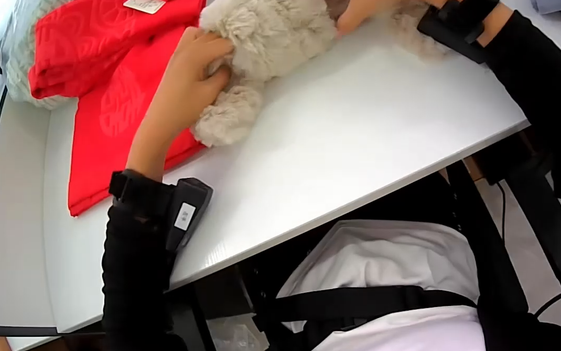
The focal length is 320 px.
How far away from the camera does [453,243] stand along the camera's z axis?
346mm

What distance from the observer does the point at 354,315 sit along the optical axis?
29.1 centimetres

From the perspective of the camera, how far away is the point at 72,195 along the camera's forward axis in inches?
15.77

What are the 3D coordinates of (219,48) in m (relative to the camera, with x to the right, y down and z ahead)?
(-0.059, -0.116, 0.278)

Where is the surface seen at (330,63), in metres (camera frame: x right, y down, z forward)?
(0.047, -0.114, 0.311)

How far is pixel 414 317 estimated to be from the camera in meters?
0.265

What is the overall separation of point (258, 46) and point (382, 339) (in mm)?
277

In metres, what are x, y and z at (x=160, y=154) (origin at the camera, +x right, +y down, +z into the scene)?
(-0.110, -0.020, 0.279)

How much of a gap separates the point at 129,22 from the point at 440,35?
39.6cm

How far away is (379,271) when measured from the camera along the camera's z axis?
306 mm

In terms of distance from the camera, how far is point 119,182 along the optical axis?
0.870ft

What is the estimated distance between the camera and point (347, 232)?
0.356m

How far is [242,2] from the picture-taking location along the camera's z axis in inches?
10.45

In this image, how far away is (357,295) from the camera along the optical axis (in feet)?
0.999
